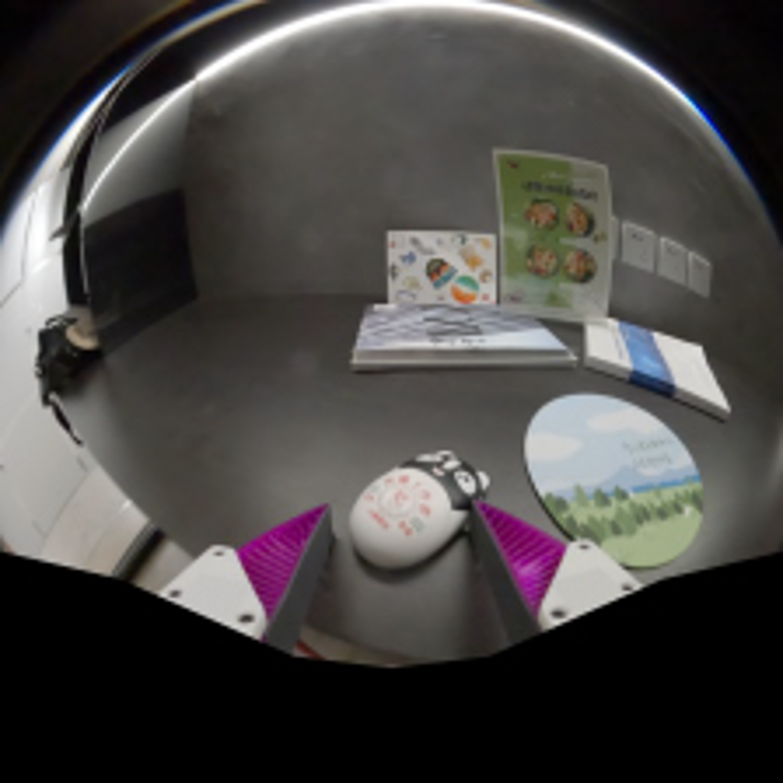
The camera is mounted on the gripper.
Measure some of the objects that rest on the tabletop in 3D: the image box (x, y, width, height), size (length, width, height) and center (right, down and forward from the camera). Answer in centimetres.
1. white computer mouse: [350, 451, 139, 119]; [9.0, 4.9, 4.7]; [1.9, 7.5, 17.6] cm

